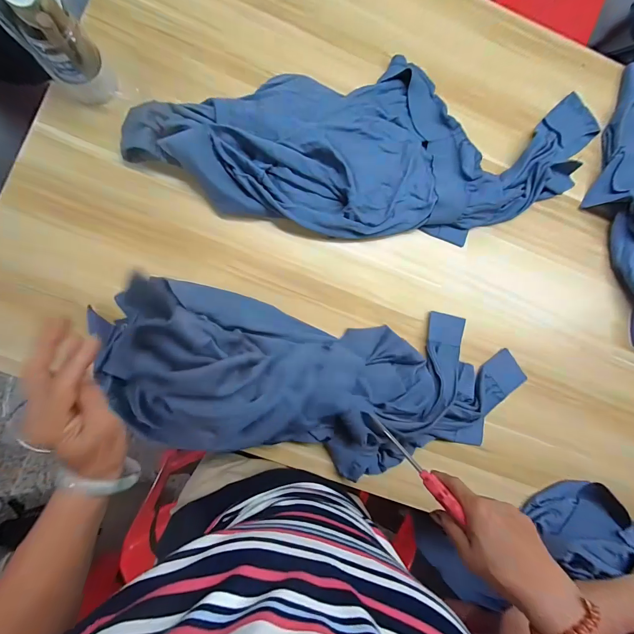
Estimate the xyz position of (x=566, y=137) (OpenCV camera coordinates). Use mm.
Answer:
(499, -360, 628)

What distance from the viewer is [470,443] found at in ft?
1.964

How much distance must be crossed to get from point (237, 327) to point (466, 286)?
43.7 cm

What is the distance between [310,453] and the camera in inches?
22.66

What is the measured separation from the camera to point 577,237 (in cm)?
63.8

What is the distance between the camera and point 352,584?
24.7cm

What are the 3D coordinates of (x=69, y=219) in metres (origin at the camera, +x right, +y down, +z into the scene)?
(-0.431, -0.170, 0.545)

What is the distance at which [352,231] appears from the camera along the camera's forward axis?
56.8 centimetres

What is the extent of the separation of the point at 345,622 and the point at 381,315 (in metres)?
0.449

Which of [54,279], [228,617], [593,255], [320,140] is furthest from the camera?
[593,255]

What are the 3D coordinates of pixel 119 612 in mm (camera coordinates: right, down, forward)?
(-129, 192, 204)

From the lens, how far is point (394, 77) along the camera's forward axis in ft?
1.867

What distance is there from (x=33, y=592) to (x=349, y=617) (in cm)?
26.2

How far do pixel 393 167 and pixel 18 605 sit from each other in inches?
27.21

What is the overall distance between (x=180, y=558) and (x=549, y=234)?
0.833 meters

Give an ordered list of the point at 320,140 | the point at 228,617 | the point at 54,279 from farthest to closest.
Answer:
the point at 54,279 → the point at 320,140 → the point at 228,617

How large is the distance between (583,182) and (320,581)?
81.4 centimetres

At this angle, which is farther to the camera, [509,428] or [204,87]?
[509,428]

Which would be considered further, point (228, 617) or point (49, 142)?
point (49, 142)

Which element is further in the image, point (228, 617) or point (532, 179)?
point (532, 179)

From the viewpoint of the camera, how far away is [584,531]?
0.566 metres

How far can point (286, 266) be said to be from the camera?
0.568 metres

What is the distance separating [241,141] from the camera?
527 mm
